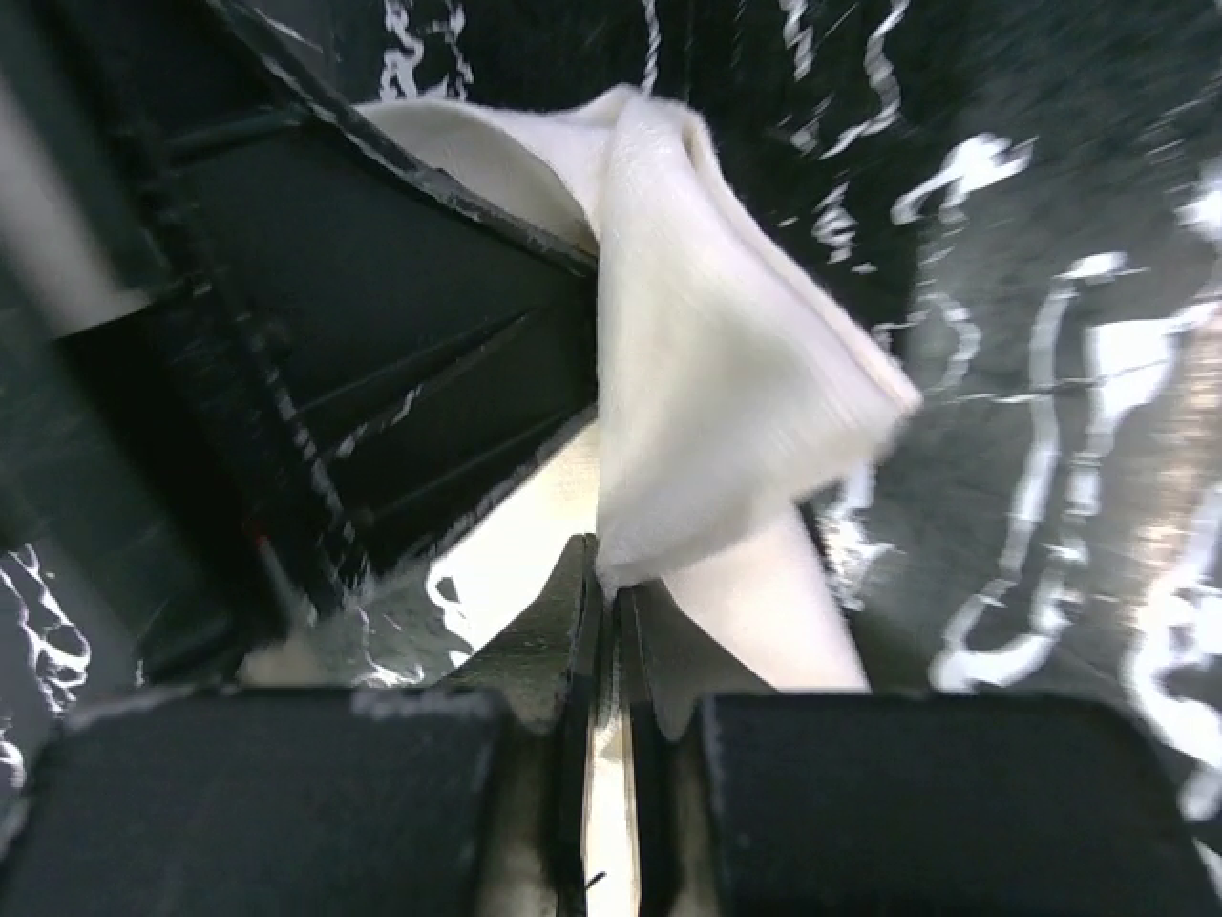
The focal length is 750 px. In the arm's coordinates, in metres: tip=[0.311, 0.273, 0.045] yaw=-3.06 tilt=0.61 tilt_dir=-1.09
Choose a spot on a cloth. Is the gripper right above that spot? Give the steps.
Cloth: at (745, 392)
Going straight down, the gripper lands at: (646, 507)
Offset right in the picture ≈ 0.026 m
Offset up in the picture ≈ 0.039 m
Picture right, in the arm's axes = (cos(yaw), sin(yaw)) = (cos(-3.06), sin(-3.06)) = (-0.997, -0.082)
Picture up, in the arm's axes = (-sin(yaw), cos(yaw)) = (0.082, -0.997)
Move = offset right × picture right + offset up × picture up = 0.026 × (-0.997, -0.082) + 0.039 × (0.082, -0.997) = (-0.023, -0.041) m
New position = tip + move = (0.311, 0.273) + (-0.023, -0.041) = (0.288, 0.232) m
Distance to move = √((-0.023)² + (-0.041)²) = 0.047 m
Lined up (within 0.02 m)? 0.047 ≥ 0.02, so no
